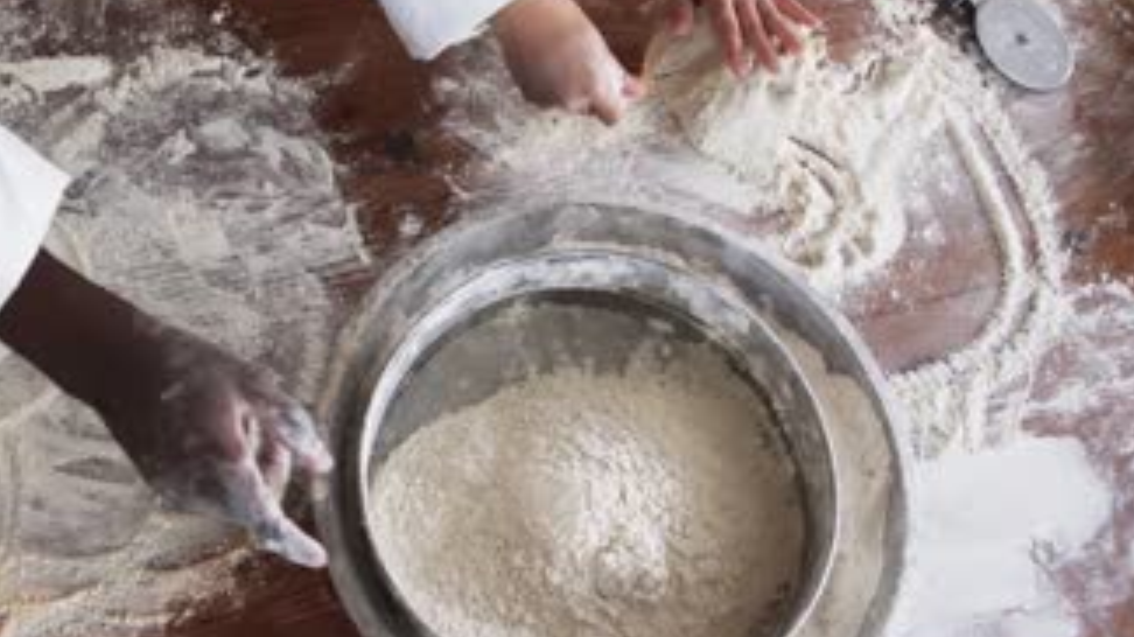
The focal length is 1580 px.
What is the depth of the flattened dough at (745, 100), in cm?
117.4
